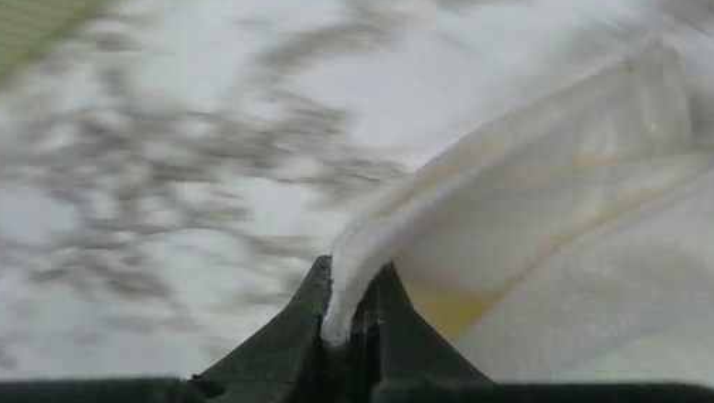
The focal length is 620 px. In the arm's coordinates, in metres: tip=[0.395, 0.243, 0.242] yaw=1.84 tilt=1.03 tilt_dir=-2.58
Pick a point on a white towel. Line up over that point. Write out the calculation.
White towel: at (611, 253)
Going straight down, the gripper lands at: (536, 252)
Offset right in the image ≈ 0.044 m
Offset up in the image ≈ 0.000 m
Image right, in the arm's axes = (cos(yaw), sin(yaw)) = (cos(1.84), sin(1.84)) = (-0.266, 0.964)
Image up, in the arm's axes = (-sin(yaw), cos(yaw)) = (-0.964, -0.266)
Move = offset right × image right + offset up × image up = 0.044 × (-0.266, 0.964) + 0.000 × (-0.964, -0.266) = (-0.012, 0.042) m
Goal = tip + move = (0.395, 0.243) + (-0.012, 0.042) = (0.383, 0.285) m
Length of the move = √((-0.012)² + 0.042²) = 0.044 m
Lined up before the move (within 0.02 m)? 0.044 ≥ 0.02, so no
